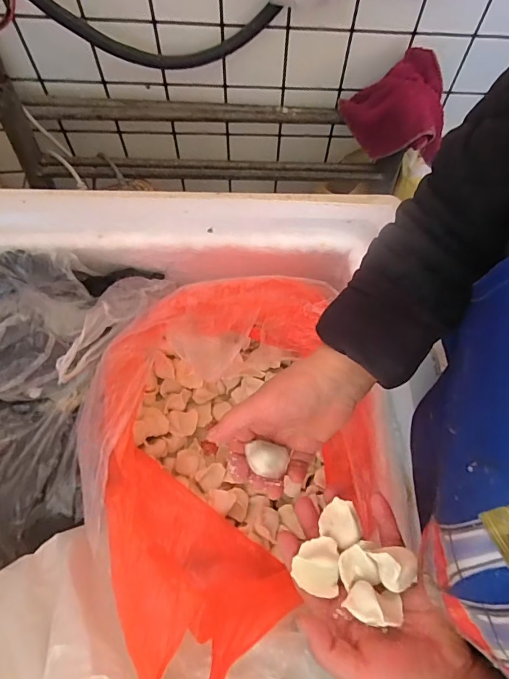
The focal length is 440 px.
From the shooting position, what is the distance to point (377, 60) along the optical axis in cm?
64.3

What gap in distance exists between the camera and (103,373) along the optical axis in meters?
0.43

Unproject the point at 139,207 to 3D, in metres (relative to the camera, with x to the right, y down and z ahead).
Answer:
(-0.143, -0.175, 0.570)

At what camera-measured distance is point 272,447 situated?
43.4 centimetres

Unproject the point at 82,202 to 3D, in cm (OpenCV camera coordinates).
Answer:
(-21.5, -18.0, 57.2)

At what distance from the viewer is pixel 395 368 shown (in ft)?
1.16

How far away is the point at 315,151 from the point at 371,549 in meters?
0.69

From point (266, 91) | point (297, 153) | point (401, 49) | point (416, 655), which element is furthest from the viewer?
point (297, 153)

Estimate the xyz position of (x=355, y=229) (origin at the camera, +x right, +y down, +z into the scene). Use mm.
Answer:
(143, -154, 580)

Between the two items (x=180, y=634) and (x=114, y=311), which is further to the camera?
(x=114, y=311)

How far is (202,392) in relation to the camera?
0.62 meters

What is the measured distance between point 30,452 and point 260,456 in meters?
0.36

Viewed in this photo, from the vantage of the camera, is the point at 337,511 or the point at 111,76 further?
the point at 111,76

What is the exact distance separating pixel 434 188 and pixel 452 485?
23.5 centimetres

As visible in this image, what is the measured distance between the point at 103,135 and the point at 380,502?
0.74m

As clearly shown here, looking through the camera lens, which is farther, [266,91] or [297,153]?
[297,153]

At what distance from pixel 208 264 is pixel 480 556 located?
1.602 ft

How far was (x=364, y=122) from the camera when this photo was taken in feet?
2.12

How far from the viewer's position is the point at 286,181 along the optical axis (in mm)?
732

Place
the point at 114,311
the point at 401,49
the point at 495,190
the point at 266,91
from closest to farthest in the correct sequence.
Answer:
the point at 495,190 → the point at 114,311 → the point at 401,49 → the point at 266,91

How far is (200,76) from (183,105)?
0.165 ft

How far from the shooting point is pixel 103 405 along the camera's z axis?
42.3 centimetres

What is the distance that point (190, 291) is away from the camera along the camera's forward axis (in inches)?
18.13
